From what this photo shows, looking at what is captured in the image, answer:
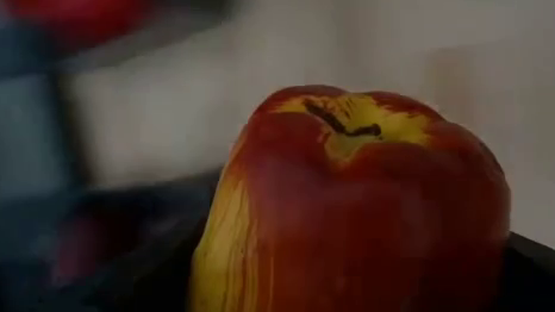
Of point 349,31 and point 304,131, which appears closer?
point 304,131

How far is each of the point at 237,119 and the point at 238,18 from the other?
2.61 inches

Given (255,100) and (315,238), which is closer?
(315,238)

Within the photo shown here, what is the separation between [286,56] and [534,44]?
0.137 meters

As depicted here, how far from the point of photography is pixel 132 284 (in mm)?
69

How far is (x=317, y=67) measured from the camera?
0.237 metres

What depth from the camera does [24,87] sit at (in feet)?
1.169

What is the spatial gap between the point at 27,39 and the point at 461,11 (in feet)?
0.975

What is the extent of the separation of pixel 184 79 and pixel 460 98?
188 mm

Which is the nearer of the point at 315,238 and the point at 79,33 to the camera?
the point at 315,238

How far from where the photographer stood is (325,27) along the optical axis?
230 millimetres

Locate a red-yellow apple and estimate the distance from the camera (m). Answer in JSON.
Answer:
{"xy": [348, 238], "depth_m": 0.063}

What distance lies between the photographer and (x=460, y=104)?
201 mm

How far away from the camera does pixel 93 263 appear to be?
26.3 cm

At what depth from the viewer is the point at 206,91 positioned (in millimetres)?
280

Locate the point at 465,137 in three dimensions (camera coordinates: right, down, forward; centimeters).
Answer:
(4.0, -0.4, 8.0)

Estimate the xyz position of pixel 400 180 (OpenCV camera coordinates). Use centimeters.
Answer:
(2.2, 0.4, 6.8)

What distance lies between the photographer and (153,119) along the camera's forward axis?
310 mm
